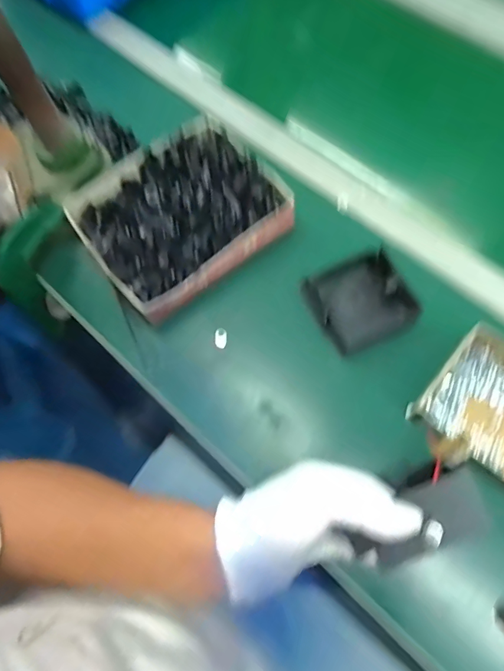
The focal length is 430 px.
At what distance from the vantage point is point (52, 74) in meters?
0.56

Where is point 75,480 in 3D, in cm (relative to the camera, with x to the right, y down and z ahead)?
(-13.8, 11.3, 33.5)

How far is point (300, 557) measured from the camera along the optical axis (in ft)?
0.97

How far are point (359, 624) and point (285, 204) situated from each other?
48.8cm

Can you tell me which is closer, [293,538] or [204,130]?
[293,538]

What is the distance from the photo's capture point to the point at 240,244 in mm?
443

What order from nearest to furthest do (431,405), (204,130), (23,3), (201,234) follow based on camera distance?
(431,405) < (201,234) < (204,130) < (23,3)

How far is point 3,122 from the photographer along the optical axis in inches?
20.46

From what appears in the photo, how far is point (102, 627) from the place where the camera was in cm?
29.6

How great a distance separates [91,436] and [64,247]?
2.382 ft

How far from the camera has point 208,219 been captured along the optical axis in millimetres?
453

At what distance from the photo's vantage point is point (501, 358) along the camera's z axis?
0.41 metres

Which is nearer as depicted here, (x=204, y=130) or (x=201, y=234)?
(x=201, y=234)

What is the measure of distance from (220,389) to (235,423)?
3.8cm

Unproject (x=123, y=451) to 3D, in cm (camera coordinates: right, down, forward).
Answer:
(-33.2, 30.0, 111.1)

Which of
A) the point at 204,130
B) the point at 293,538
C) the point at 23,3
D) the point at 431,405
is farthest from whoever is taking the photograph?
the point at 23,3

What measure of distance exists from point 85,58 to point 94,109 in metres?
0.15

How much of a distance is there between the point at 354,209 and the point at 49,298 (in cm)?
36.6

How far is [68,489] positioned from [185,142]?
369mm

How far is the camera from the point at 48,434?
3.448 ft

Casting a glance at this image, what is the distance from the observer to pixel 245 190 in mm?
450

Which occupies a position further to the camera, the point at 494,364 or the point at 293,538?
the point at 494,364

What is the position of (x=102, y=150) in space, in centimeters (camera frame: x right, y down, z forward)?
(-17.3, -21.4, 49.7)
